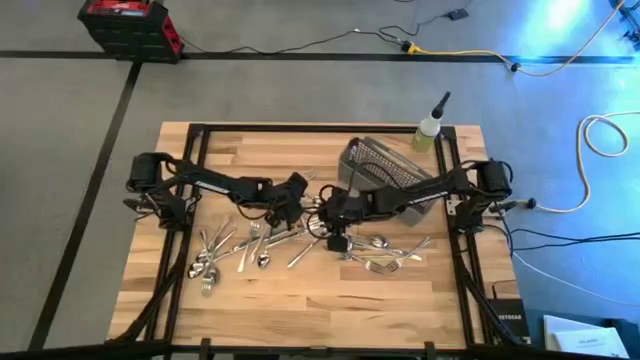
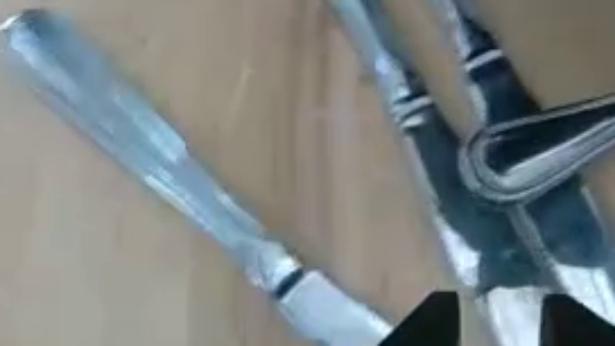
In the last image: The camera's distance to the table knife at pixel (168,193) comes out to 20 centimetres.
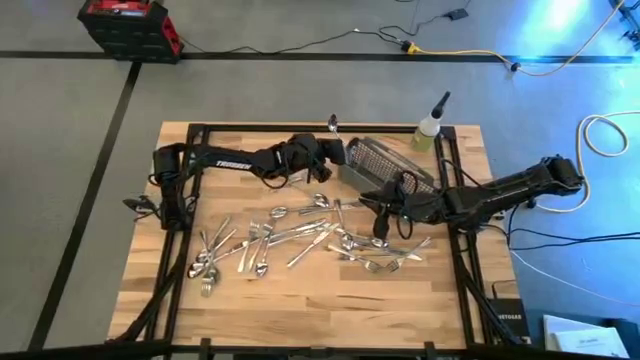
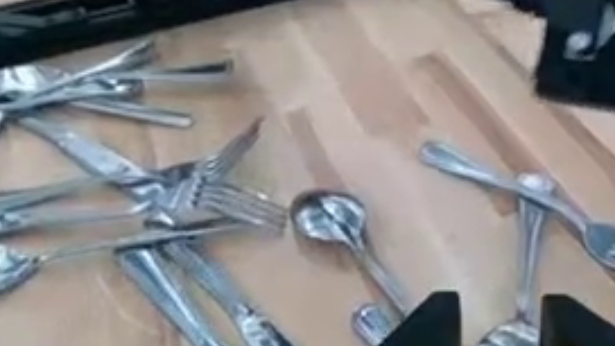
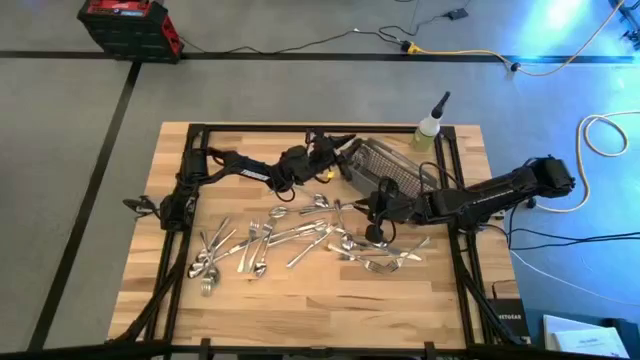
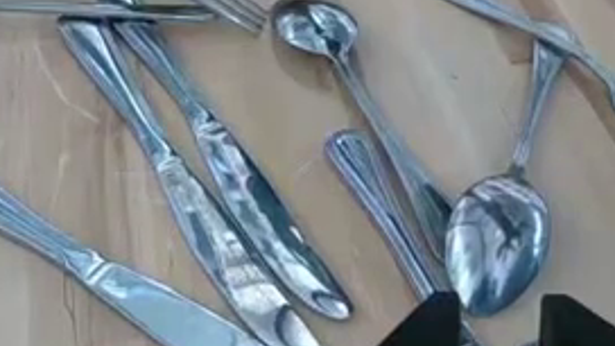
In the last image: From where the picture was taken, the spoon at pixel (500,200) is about 30 centimetres away.
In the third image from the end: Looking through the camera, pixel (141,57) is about 60 centimetres away.
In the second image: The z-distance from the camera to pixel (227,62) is 22 centimetres.
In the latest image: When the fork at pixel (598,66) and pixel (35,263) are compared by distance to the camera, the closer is pixel (35,263).
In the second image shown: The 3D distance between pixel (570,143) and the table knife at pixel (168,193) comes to 11 centimetres.
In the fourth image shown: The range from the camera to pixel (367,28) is 60 centimetres.
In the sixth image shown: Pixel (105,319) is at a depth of 27 centimetres.
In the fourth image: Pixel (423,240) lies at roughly 40 centimetres from the camera.
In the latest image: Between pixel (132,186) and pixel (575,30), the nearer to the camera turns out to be pixel (132,186).
